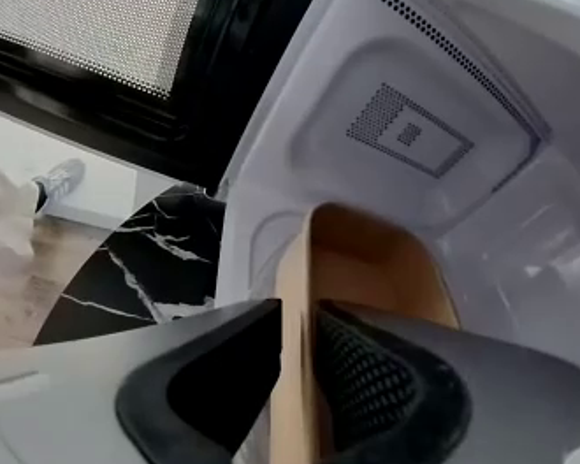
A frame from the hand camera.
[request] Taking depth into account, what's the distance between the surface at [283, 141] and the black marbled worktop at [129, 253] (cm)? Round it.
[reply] About 15 cm.
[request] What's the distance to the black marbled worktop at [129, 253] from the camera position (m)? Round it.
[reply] About 0.19 m.
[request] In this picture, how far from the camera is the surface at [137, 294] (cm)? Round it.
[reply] About 18 cm.
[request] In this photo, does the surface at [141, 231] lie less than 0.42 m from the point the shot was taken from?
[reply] Yes.
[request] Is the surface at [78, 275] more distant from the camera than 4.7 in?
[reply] Yes.
